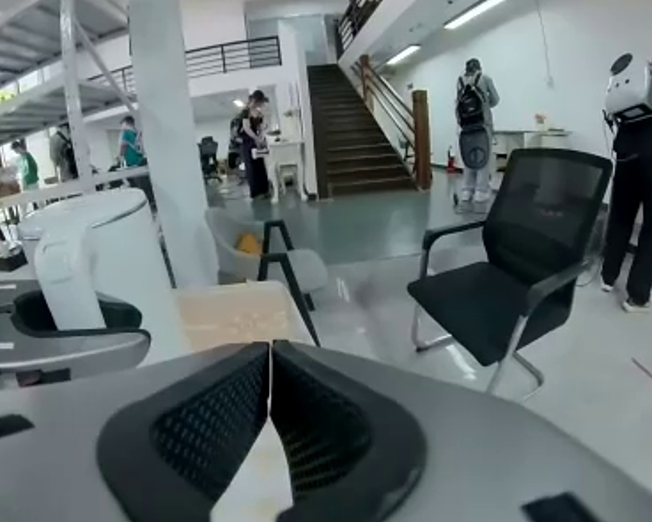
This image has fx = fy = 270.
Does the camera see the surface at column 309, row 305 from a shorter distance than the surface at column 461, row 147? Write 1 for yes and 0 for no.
1
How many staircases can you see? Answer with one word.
One
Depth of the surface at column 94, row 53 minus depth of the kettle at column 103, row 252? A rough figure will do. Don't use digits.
Forty-six centimetres
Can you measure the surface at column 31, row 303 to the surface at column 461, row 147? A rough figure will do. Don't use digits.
Three hundred twenty-four centimetres
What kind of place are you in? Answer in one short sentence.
I'm in a large, bright indoor workspace with a glossy floor and white walls.
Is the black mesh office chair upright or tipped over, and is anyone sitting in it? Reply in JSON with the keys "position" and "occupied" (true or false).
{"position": "upright", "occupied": false}
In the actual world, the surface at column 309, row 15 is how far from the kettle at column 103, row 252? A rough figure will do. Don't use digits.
Seven hundred seventy-five centimetres
